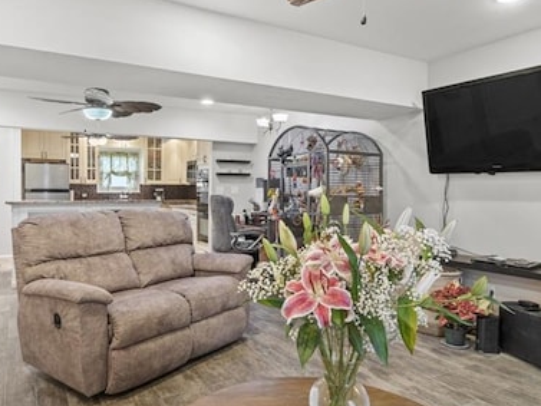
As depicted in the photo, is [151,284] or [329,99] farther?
[329,99]

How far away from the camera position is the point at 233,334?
10.8 ft

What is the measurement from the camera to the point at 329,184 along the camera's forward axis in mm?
4536

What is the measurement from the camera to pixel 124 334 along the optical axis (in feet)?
7.93

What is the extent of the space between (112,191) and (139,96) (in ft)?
12.4

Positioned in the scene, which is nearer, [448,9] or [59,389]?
[59,389]

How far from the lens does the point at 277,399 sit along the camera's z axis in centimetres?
147

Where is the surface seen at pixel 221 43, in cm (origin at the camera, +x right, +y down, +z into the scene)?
(-38, -121, 308)

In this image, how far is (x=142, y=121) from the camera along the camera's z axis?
21.1 feet

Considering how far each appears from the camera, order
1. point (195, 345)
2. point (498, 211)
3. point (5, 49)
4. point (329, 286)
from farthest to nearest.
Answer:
point (498, 211) → point (195, 345) → point (5, 49) → point (329, 286)

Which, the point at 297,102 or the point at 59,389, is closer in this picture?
the point at 59,389

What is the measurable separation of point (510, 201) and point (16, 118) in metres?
6.10

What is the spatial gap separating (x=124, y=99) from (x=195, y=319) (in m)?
4.40

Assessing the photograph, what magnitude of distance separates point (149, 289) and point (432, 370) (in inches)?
83.9

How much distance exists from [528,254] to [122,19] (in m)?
3.68

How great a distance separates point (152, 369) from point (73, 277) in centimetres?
86

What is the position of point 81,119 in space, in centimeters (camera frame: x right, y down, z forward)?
(-291, -128, 615)

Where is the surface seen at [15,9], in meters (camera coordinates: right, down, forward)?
(-1.52, -1.15, 2.36)

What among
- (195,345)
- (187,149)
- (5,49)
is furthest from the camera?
(187,149)

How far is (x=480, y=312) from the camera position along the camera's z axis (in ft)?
11.0

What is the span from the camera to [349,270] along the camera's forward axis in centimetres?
105

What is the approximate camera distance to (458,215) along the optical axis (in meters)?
4.11

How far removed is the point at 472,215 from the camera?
13.1 feet
